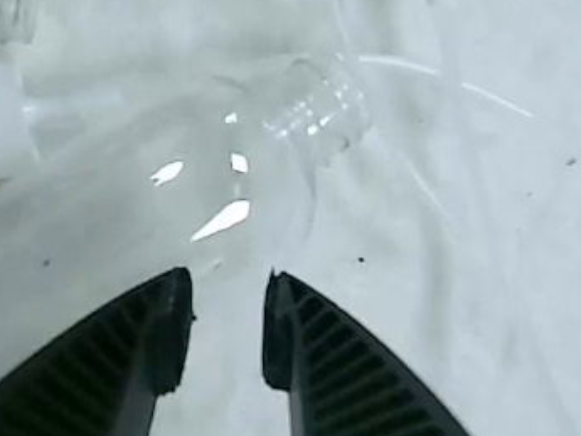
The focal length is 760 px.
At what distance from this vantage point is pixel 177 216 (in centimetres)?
17.1

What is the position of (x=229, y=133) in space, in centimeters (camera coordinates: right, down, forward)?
(-1.4, -1.9, 17.0)

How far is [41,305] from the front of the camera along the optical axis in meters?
0.16

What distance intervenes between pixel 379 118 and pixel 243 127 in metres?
0.03

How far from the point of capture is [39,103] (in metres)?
0.16

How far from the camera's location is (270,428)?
0.18 meters

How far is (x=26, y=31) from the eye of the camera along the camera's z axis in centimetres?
16.1

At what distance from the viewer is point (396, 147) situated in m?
0.18

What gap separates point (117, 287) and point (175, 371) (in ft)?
0.14

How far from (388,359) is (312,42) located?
0.09 m

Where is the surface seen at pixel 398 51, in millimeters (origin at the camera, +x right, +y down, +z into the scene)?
(25, -39, 182)

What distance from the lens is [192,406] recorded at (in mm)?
171

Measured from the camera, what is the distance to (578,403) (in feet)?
0.63

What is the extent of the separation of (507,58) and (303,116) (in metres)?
0.05

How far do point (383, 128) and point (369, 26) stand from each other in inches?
0.95

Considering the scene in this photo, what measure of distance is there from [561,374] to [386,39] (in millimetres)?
92

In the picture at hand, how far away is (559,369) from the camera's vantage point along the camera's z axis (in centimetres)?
19.1

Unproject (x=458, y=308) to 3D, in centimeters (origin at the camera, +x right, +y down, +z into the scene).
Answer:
(4.0, 2.2, 18.6)
